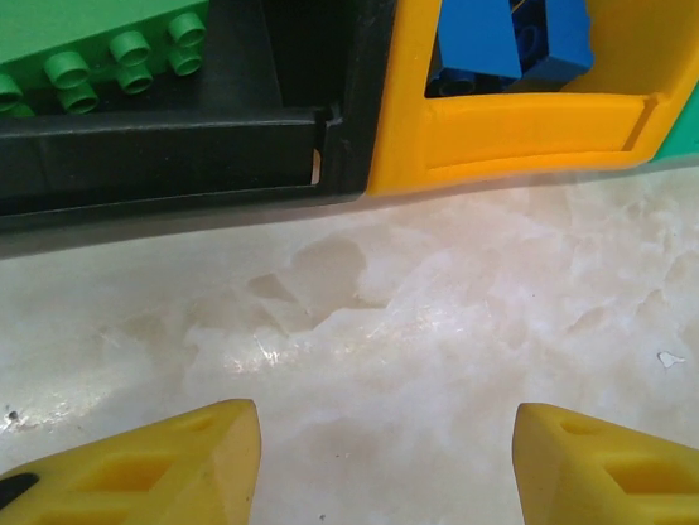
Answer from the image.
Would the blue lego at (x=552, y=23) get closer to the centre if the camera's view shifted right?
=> yes
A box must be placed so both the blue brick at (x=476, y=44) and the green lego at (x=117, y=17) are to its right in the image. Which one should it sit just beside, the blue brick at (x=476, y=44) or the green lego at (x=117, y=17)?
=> the green lego
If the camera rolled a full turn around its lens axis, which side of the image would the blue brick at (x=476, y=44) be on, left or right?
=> right
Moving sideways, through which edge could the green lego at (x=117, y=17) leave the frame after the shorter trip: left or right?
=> left
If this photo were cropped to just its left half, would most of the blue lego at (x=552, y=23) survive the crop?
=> no
